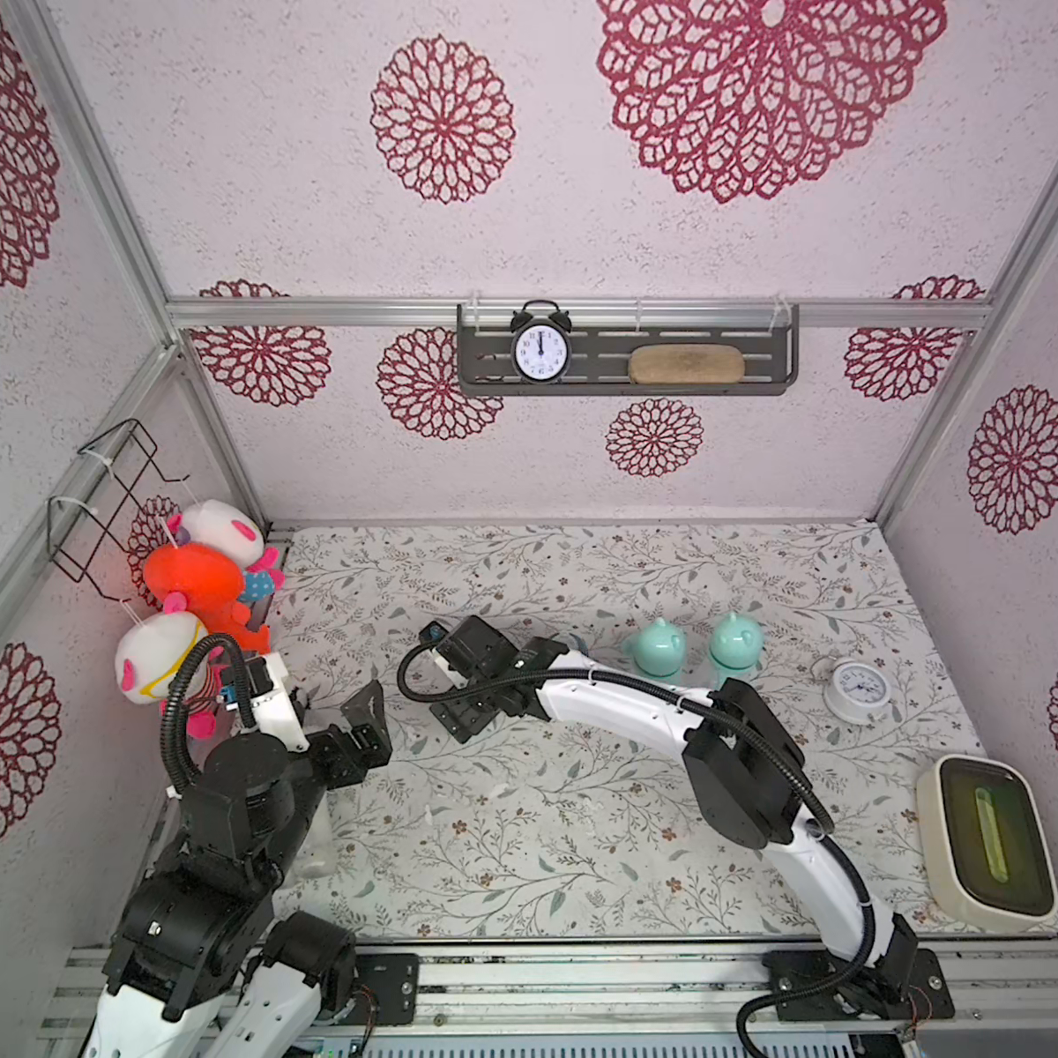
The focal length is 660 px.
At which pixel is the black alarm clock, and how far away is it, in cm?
(541, 348), 91.2 cm
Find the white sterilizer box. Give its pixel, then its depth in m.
(991, 868), 0.787 m
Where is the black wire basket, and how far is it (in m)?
(127, 449), 0.842 m
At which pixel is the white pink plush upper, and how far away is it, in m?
(225, 527), 0.955 m
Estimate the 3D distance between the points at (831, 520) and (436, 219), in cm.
87.4
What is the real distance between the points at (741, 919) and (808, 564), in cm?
62.6
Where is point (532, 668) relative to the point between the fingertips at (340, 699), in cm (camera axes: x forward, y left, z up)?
0.8, -19.9, 3.1
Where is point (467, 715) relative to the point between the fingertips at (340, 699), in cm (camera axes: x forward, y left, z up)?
16.2, -11.3, -4.8
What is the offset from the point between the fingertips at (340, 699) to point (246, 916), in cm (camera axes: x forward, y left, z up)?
-22.2, -0.2, -11.3
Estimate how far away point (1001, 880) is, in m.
0.78
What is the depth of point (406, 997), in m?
0.75
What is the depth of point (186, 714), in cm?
54.0
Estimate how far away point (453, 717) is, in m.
0.85
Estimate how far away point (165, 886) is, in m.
0.47
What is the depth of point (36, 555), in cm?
69.0
